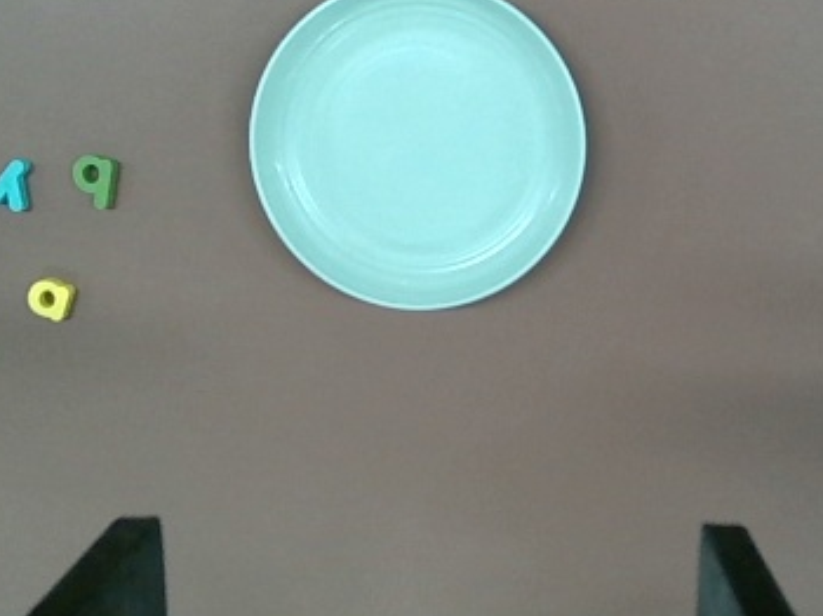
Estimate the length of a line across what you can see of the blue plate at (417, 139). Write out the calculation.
Real size ≈ 19.8 cm
Edge pixels: (250, 143), (584, 143)
Apparent size = 584 − 250 = 334 px
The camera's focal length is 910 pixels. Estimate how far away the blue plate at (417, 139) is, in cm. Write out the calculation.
Depth = focal length × real size / apparent size = 910 × 19.8 / 334 = 53.9 cm
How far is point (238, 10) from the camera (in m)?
0.550
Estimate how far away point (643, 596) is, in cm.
61.6
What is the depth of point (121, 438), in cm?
60.6
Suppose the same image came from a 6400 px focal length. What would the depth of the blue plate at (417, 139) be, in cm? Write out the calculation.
Depth = focal length × real size / apparent size = 6400 × 19.8 / 334 = 379.4 cm
